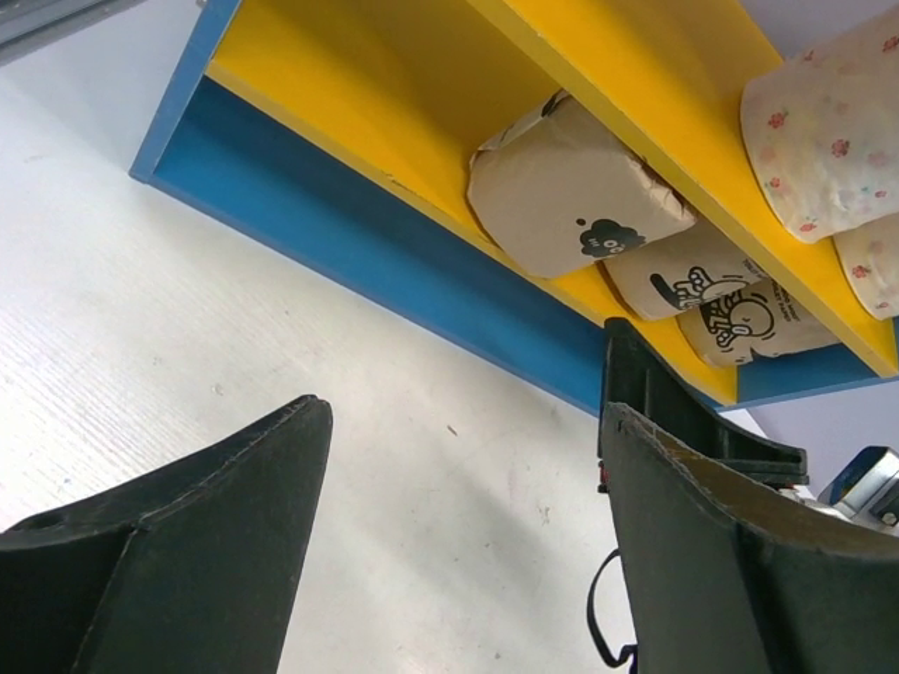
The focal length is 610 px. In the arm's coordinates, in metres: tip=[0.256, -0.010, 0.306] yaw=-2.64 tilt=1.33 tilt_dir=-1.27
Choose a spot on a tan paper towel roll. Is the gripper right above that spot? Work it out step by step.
Tan paper towel roll: pixel (874, 120)
Going straight down, the gripper lands at: (158, 507)
Gap right in the picture ~ 0.229 m
Gap up in the picture ~ 0.189 m
Picture right, in the arm's axes = (cos(yaw), sin(yaw)) = (cos(-2.64), sin(-2.64)) = (-0.877, -0.481)
Picture up, in the arm's axes = (-sin(yaw), cos(yaw)) = (0.481, -0.877)
Move = gap right * picture right + gap up * picture up = 0.229 * (-0.877, -0.481) + 0.189 * (0.481, -0.877) = (-0.110, -0.276) m
Goal = tip + move = (0.256, -0.010) + (-0.110, -0.276) = (0.146, -0.286) m
Distance to move = sqrt((-0.110)**2 + (-0.276)**2) = 0.297 m
Lined up (within 0.02 m)? 0.297 >= 0.02, so no
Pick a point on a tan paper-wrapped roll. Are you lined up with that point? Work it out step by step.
Tan paper-wrapped roll: pixel (753, 322)
Going straight down, the gripper lands at: (158, 507)
Gap right in the picture ~ 0.353 m
Gap up in the picture ~ 0.153 m
Picture right, in the arm's axes = (cos(yaw), sin(yaw)) = (cos(-2.64), sin(-2.64)) = (-0.877, -0.481)
Picture up, in the arm's axes = (-sin(yaw), cos(yaw)) = (0.481, -0.877)
Move = gap right * picture right + gap up * picture up = 0.353 * (-0.877, -0.481) + 0.153 * (0.481, -0.877) = (-0.236, -0.304) m
Goal = tip + move = (0.256, -0.010) + (-0.236, -0.304) = (0.020, -0.314) m
Distance to move = sqrt((-0.236)**2 + (-0.304)**2) = 0.385 m
Lined up (within 0.02 m)? 0.385 >= 0.02, so no
